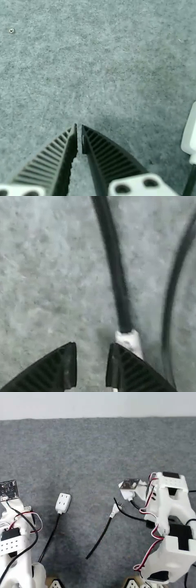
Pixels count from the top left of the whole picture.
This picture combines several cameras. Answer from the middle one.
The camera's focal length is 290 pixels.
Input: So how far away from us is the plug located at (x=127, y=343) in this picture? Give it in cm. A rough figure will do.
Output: Roughly 12 centimeters.
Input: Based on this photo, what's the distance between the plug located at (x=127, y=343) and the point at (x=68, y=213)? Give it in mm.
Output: Roughly 59 millimeters.
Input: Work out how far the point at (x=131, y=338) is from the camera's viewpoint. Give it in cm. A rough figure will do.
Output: Roughly 12 centimeters.
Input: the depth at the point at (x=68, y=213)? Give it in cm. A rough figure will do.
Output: Roughly 11 centimeters.
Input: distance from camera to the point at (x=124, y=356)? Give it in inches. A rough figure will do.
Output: Roughly 4 inches.
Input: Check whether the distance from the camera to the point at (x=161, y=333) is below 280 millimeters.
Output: Yes.
